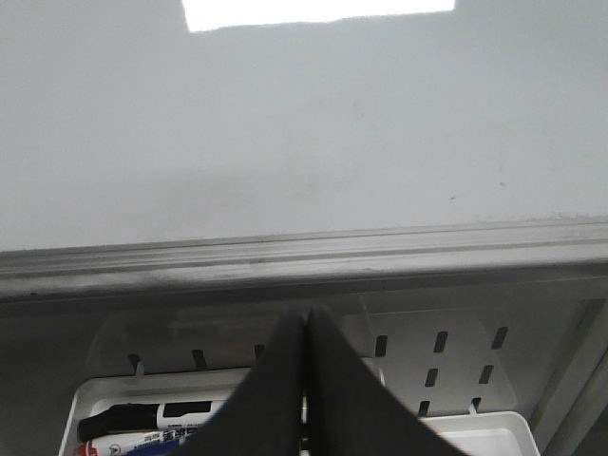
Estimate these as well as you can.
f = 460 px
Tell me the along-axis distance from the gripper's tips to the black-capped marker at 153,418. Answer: 13 cm more.
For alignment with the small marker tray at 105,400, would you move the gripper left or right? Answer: Should be left.
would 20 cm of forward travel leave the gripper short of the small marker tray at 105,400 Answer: No
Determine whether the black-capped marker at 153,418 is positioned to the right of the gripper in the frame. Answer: No
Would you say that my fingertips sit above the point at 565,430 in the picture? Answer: Yes.
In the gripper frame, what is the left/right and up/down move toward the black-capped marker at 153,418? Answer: Move the gripper 9 cm to the left and 15 cm down.
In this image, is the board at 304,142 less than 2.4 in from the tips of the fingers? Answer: No
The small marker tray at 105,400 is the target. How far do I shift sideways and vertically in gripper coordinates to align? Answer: The in-plane displacement from the gripper axis to the small marker tray at 105,400 amounts to 13 cm to the left and 15 cm down.
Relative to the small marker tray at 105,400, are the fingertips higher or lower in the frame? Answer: The fingertips are higher in the frame.
